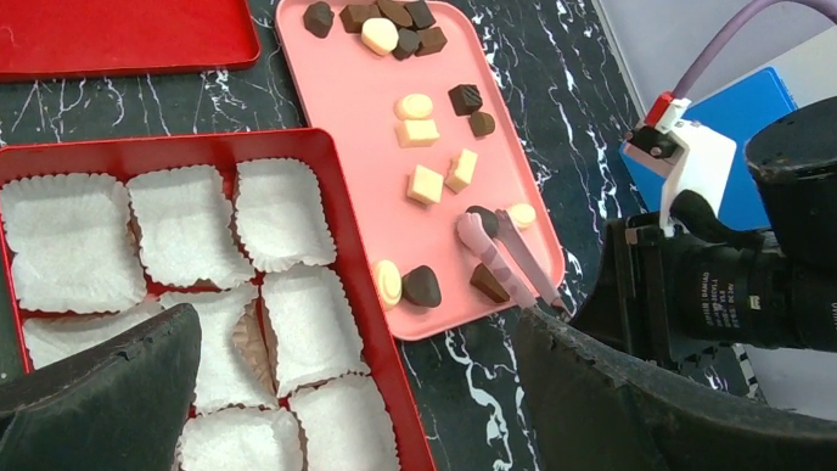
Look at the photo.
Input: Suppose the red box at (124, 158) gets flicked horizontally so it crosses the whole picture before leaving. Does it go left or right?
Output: Right.
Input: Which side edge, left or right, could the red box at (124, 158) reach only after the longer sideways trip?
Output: Right.
